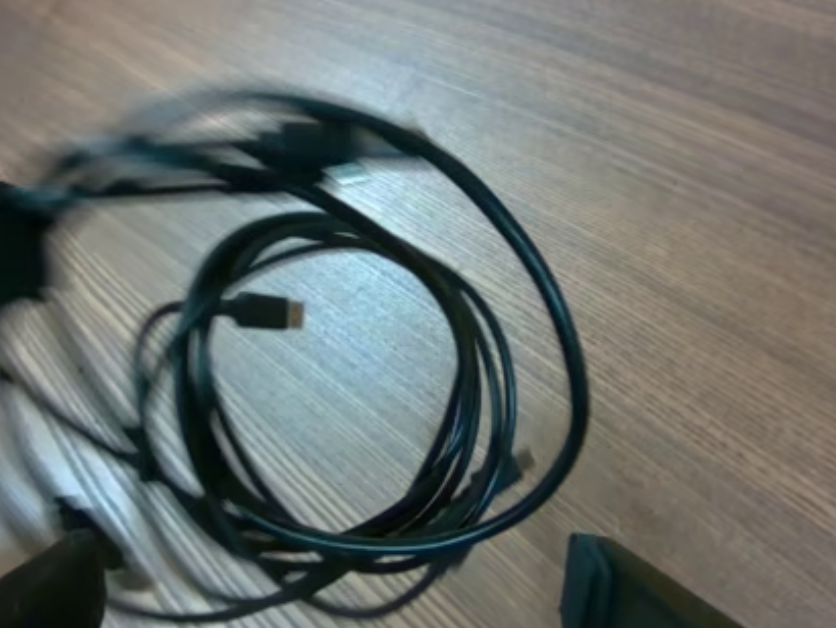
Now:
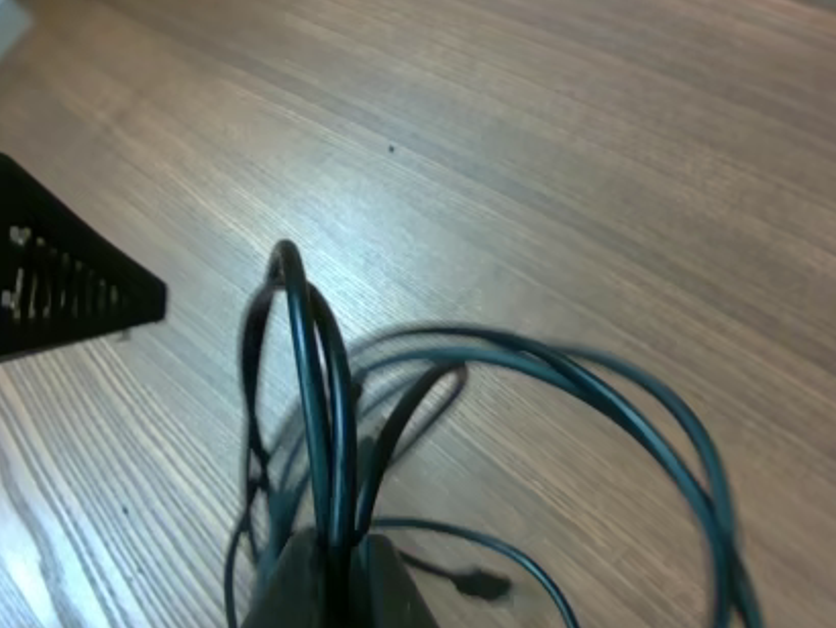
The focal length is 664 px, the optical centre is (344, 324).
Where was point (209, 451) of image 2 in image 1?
[149, 301]
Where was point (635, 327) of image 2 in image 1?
[558, 112]
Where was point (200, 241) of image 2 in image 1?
[135, 110]
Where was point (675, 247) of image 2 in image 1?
[600, 24]
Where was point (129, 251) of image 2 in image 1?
[72, 132]
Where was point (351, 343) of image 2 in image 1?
hidden
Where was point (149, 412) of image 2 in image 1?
[98, 278]
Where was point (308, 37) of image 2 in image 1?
out of view
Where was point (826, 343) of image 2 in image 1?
[762, 93]
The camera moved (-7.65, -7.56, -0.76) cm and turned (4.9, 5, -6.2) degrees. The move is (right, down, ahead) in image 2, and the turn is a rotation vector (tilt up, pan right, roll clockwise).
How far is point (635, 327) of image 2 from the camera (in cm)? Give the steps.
Match in image 1: (558, 112)
Lens distortion: small
Without the rotation = (558, 112) rotated by (-4.9, -5, 6.2) degrees = (509, 197)
Parallax in y = 197 - 327 = -130 px
Pixels from centre = 197 - 324 = -127 px
Depth = (focal length × move down - pixels from centre × move ahead) / parallax = (664 × (-7.56) - (-127) × (-0.76)) / (-130) = (-5019.84 - 96.52) / (-130) = -5116.36 / (-130) = 39.4 cm
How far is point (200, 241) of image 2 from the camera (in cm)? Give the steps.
Match in image 1: (135, 110)
Lens distortion: small
Without the rotation = (135, 110) rotated by (-4.9, -5, 6.2) degrees = (97, 141)
Parallax in x = 97 - 200 = -103 px
Pixels from centre = 97 - 344 = -247 px
Depth = (focal length × move right - pixels from centre × move ahead) / parallax = (664 × (-7.65) - (-247) × (-0.76)) / (-103) = (-5079.6 - 187.72) / (-103) = -5267.32 / (-103) = 51.1 cm
